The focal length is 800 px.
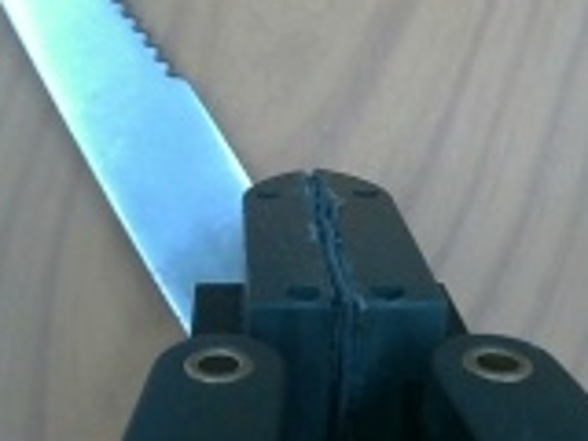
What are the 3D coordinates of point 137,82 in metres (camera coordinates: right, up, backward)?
(-0.026, 0.023, -0.133)

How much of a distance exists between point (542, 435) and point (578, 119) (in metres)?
0.085

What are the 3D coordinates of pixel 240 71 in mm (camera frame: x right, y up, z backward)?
(-9, 25, -136)

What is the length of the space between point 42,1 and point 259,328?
0.270 ft

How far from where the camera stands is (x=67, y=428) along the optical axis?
127mm

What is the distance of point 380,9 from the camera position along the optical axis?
0.139 m

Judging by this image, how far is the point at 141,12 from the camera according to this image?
136 millimetres

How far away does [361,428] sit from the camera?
82 mm

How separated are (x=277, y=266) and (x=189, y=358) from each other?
0.015 m

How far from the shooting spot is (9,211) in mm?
131

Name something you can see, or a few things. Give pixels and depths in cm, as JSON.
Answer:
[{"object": "knife", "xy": [101, 90], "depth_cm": 13.3}]

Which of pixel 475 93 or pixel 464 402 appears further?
pixel 475 93

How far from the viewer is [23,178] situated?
0.431 feet

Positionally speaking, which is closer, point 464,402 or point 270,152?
point 464,402

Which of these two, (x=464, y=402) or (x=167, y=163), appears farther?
(x=167, y=163)

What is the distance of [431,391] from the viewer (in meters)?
0.075

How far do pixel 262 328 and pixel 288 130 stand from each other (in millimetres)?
61

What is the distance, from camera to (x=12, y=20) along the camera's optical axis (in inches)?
5.27
